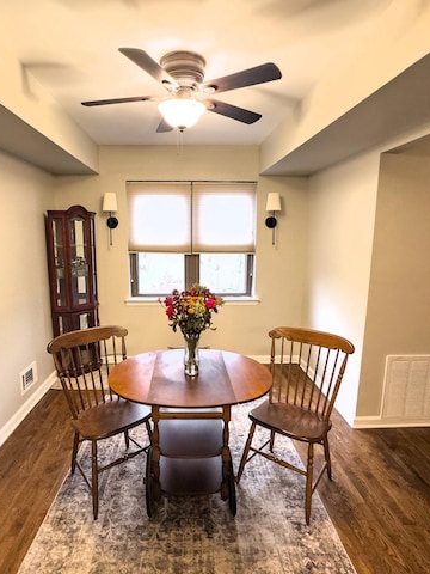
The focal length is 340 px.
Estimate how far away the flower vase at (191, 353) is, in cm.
215.1
